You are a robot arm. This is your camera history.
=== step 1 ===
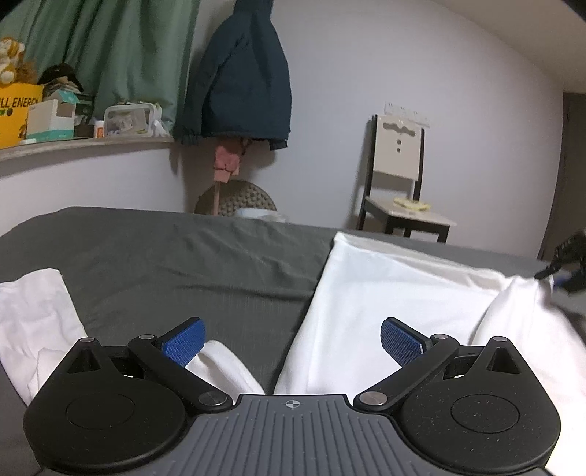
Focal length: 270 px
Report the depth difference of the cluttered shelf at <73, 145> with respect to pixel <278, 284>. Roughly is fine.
Around 14 centimeters deeper.
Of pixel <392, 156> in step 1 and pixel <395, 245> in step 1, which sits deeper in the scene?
Probably pixel <392, 156> in step 1.
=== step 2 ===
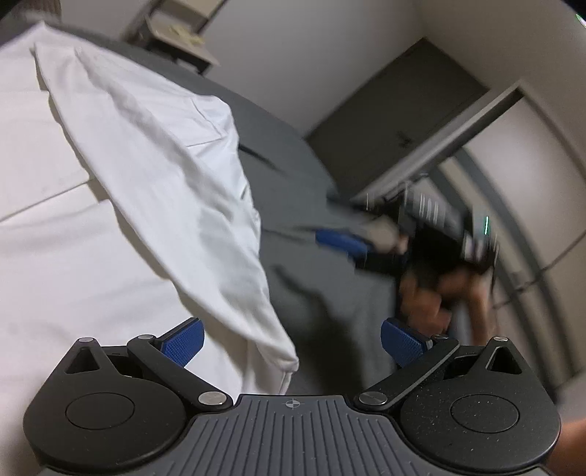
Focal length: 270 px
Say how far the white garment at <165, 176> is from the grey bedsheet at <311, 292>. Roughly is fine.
I'd say 23 centimeters.
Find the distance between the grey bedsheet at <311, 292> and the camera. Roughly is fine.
Roughly 36 centimeters from the viewpoint.
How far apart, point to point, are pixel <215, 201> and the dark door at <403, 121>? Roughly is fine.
Best guess: 231 centimeters.
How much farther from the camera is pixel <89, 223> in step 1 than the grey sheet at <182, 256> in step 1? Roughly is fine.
Looks like 6 centimeters.
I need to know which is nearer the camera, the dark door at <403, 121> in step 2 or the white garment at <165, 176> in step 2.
The white garment is in front.
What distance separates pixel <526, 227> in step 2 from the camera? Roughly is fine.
The camera is 136 centimeters from pixel <526, 227> in step 2.
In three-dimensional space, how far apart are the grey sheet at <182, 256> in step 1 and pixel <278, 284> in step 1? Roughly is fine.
Around 13 centimeters, point to point.
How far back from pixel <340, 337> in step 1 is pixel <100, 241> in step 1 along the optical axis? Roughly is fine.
11 centimeters, approximately.
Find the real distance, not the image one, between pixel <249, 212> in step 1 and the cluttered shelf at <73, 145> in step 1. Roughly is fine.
The distance is about 91 centimeters.
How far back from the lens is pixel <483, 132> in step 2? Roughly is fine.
149 centimeters, roughly.
